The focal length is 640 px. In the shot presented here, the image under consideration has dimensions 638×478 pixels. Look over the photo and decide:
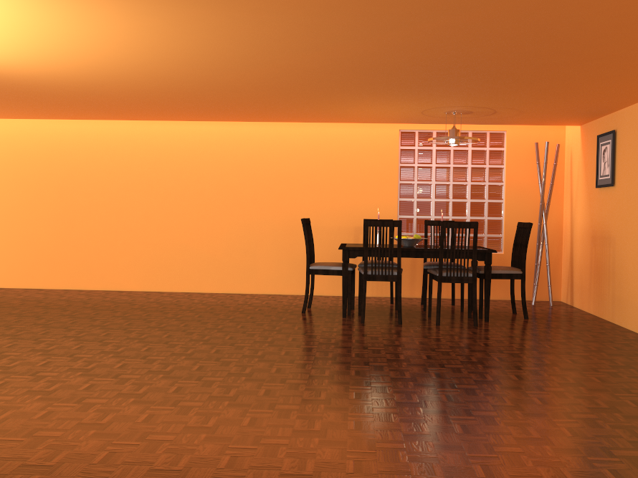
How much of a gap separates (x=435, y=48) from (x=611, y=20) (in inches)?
34.2

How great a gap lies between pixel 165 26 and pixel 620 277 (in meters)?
3.90

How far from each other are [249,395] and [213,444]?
619 mm

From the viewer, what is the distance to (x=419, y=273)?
6491 millimetres

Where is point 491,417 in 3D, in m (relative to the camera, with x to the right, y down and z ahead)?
(0.72, 0.74, 2.64)

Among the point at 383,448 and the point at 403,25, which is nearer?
the point at 383,448

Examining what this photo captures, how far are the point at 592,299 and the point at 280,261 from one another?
2.99m

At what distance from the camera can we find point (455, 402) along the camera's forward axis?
9.35ft

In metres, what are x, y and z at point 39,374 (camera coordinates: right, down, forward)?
(-1.40, 0.68, 3.23)

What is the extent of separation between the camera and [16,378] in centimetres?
314

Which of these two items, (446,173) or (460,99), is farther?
(446,173)

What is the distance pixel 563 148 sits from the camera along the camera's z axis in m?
6.36

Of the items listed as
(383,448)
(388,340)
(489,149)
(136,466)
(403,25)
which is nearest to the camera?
(136,466)

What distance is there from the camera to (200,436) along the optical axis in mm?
2375

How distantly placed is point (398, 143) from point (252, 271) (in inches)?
78.5

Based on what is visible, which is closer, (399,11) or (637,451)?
(637,451)

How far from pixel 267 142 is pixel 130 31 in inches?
135

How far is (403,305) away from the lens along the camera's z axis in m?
5.92

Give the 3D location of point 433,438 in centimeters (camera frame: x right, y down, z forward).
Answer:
(43, 75, 238)

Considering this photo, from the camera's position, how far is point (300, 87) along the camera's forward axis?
4397mm

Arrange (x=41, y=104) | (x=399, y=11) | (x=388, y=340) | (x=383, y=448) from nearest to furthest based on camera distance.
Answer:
1. (x=383, y=448)
2. (x=399, y=11)
3. (x=388, y=340)
4. (x=41, y=104)

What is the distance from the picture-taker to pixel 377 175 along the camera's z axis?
21.3 feet

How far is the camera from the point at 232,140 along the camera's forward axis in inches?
258
